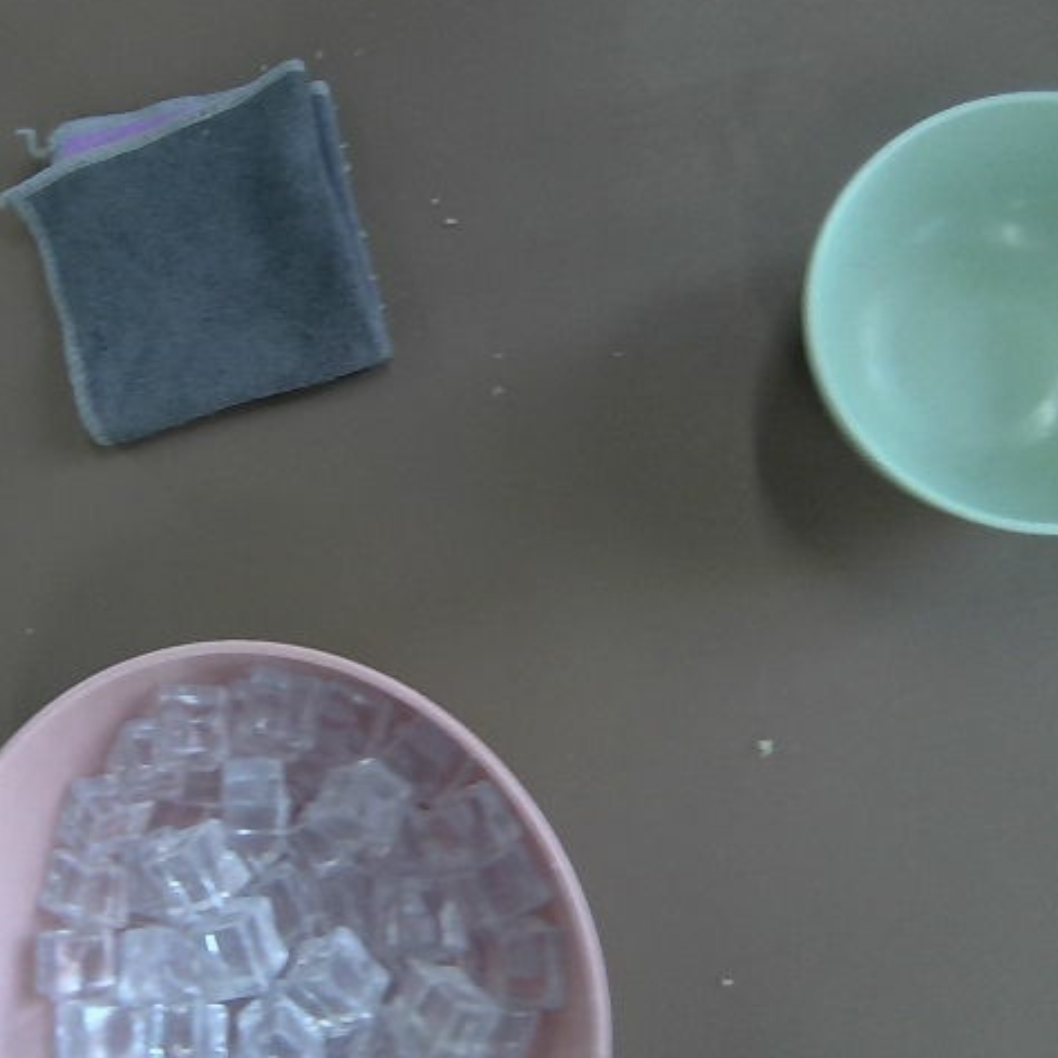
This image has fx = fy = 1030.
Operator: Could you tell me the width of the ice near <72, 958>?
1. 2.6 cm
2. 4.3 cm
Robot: 1
